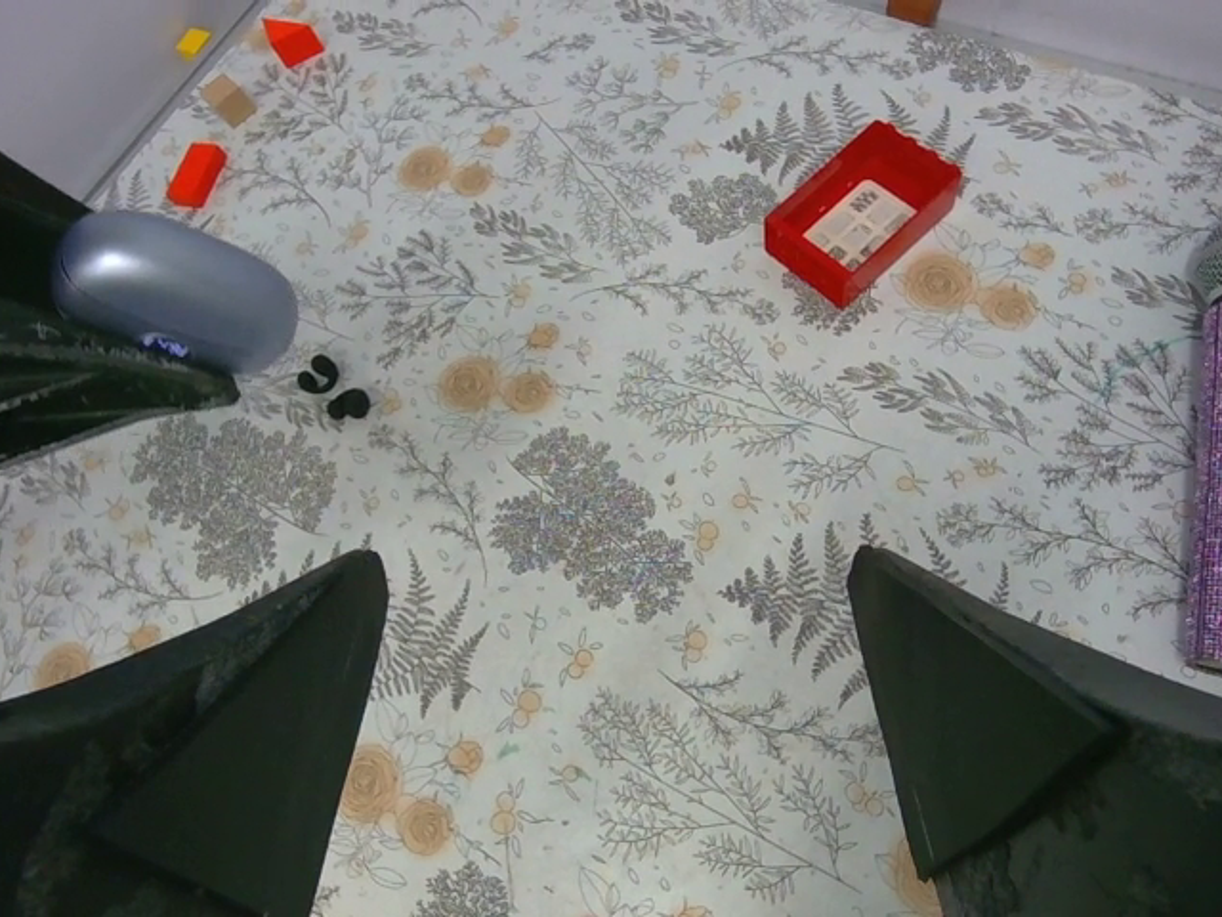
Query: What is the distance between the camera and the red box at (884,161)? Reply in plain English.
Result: The red box at (884,161) sits about 0.50 m away.
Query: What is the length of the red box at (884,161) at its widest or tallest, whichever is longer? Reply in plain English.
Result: Roughly 0.11 m at its longest.
